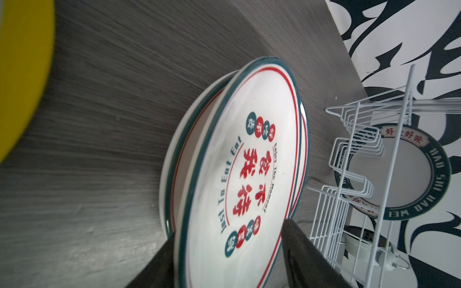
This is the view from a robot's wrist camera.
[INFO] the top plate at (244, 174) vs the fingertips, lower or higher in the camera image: Higher.
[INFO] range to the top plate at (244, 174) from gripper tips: 6 cm.
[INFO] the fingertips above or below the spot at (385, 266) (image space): Above.
